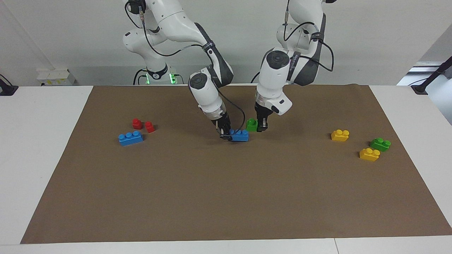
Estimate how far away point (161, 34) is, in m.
1.117
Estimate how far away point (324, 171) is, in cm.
94.1
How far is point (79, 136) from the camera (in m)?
1.021
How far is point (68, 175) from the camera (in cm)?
90.8
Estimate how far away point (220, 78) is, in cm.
83.5
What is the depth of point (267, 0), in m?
1.489
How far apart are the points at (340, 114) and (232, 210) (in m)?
0.749
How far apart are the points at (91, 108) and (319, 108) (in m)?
1.193
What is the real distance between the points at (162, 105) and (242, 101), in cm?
42.3
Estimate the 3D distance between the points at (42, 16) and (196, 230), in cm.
176.4
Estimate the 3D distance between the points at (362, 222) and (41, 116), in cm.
152.9
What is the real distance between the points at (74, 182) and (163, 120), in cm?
45.0
